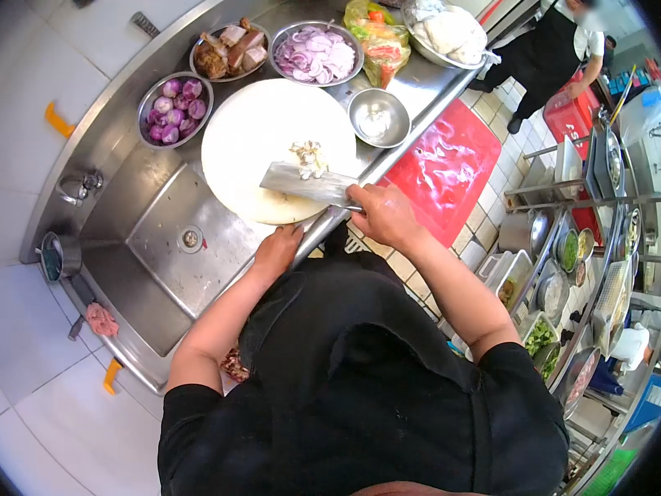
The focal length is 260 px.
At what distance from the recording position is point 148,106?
1.598 ft

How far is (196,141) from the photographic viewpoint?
22.05 inches

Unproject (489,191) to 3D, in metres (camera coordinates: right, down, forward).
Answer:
(1.237, -0.415, 1.665)

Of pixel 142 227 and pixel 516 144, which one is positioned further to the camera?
pixel 516 144

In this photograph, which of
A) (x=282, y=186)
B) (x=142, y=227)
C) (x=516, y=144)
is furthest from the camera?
(x=516, y=144)

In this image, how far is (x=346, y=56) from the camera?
0.540m

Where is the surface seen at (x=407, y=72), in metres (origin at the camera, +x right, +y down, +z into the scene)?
(0.264, -0.566, 0.662)

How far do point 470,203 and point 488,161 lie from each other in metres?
0.243

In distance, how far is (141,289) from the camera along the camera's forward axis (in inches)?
36.06

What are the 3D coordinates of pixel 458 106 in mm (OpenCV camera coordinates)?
(625, -662, 971)

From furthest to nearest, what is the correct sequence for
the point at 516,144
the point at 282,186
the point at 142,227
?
the point at 516,144 > the point at 142,227 > the point at 282,186

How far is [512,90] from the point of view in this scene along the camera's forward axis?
63.30 inches

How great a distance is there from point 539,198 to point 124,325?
2480 millimetres

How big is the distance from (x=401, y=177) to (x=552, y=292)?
1094 mm

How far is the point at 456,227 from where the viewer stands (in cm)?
98.4

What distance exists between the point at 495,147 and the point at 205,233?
1389mm

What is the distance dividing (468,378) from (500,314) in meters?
0.180

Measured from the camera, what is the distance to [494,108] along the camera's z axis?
5.218 ft

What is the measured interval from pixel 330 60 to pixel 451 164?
686 mm

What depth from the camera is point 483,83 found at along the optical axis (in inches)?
60.60

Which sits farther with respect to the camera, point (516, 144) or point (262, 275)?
point (516, 144)

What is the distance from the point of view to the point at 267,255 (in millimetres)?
530

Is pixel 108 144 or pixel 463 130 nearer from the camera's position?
pixel 108 144
